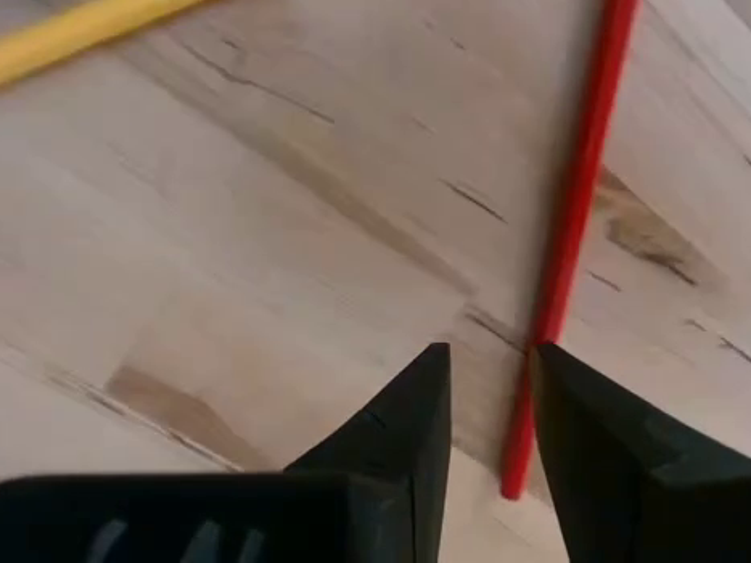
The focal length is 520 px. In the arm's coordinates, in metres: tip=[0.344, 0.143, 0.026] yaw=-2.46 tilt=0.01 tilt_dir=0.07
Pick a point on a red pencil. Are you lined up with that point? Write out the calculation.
Red pencil: pixel (545, 322)
Going straight down, the gripper lands at: (487, 301)
Error right in the image ≈ 0.016 m
Error up in the image ≈ -0.007 m
Image right, in the arm's axes = (cos(yaw), sin(yaw)) = (cos(-2.46), sin(-2.46)) = (-0.777, -0.630)
Image up, in the arm's axes = (-sin(yaw), cos(yaw)) = (0.630, -0.777)
Move = error right * image right + error up * image up = 0.016 * (-0.777, -0.630) + (-0.007) * (0.630, -0.777) = (-0.017, -0.005) m
New position = tip + move = (0.344, 0.143) + (-0.017, -0.005) = (0.327, 0.138) m
Length of the move = sqrt((-0.017)^2 + (-0.005)^2) = 0.018 m
Lined up (within 0.02 m)? 0.018 < 0.02, so yes
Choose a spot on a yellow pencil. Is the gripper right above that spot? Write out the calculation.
Yellow pencil: pixel (113, 15)
Going straight down, the gripper lands at: (487, 301)
Error right in the image ≈ -0.082 m
Error up in the image ≈ 0.068 m
Image right, in the arm's axes = (cos(yaw), sin(yaw)) = (cos(-2.46), sin(-2.46)) = (-0.777, -0.630)
Image up, in the arm's axes = (-sin(yaw), cos(yaw)) = (0.630, -0.777)
Move = error right * image right + error up * image up = -0.082 * (-0.777, -0.630) + 0.068 * (0.630, -0.777) = (0.107, -0.001) m
New position = tip + move = (0.344, 0.143) + (0.107, -0.001) = (0.451, 0.142) m
Length of the move = sqrt(0.107^2 + (-0.001)^2) = 0.107 m
Lined up (within 0.02 m)? 0.107 >= 0.02, so no
